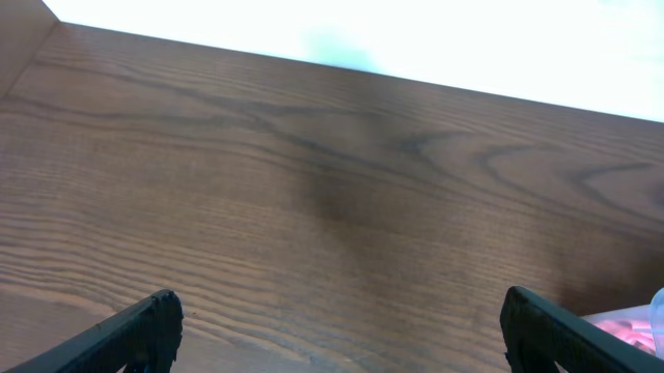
the point at column 352, row 164 z-depth ... 39.7 cm
viewer distance to the point at column 556, row 312 ... 7.4 cm
measured depth of the point at column 544, row 46 ... 35.8 cm
3D dist the point at column 536, row 82 to the point at column 352, row 164 ... 24.7 cm
